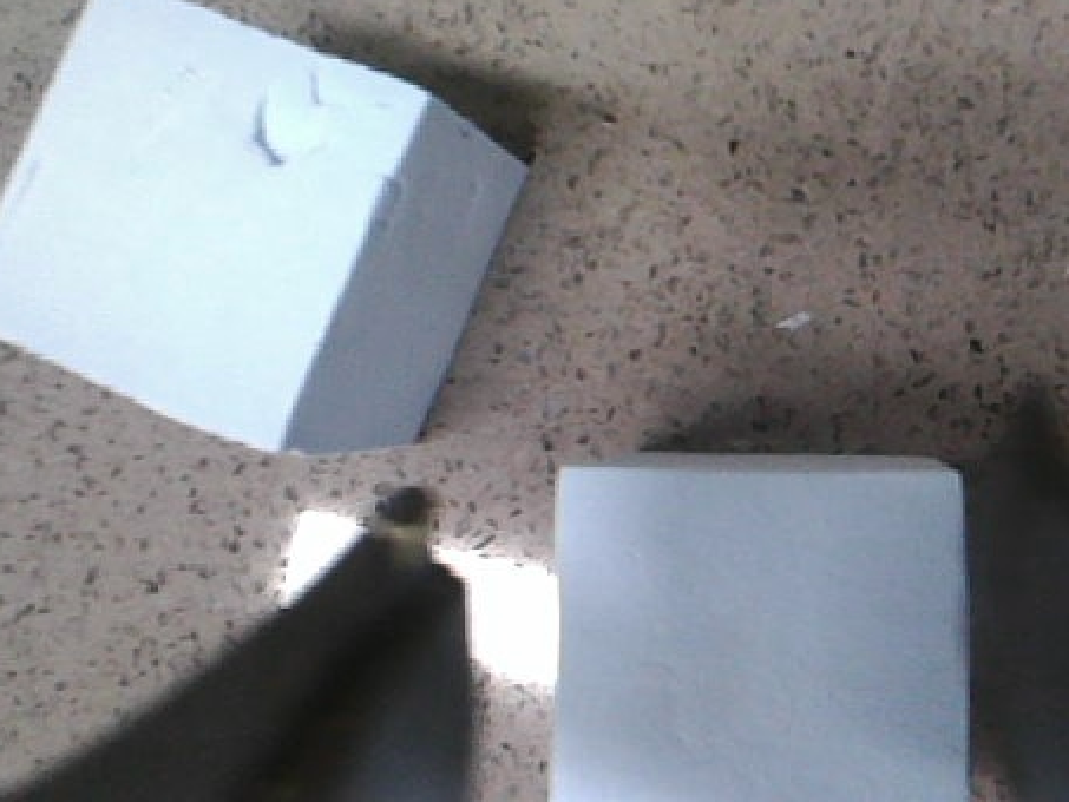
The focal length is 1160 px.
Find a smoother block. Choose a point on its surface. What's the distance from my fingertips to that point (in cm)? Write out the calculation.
Where the fingertips would meet: pixel (718, 564), depth ≈ 11.7 cm
Smoother block: pixel (248, 227), depth ≈ 18.0 cm
Forward = object depth − fingertip depth = 18.0 − 11.7 = 6.3 cm
Right of the fingertips ≈ -7.1 cm
Down from the fingertips ≈ -3.5 cm
Straight-line distance = √(forward² + right² + down²) = √(6.3² + (-7.1)² + (-3.5)²) = 10.1 cm
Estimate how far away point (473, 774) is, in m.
0.07
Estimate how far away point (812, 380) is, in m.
0.22
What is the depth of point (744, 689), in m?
0.16
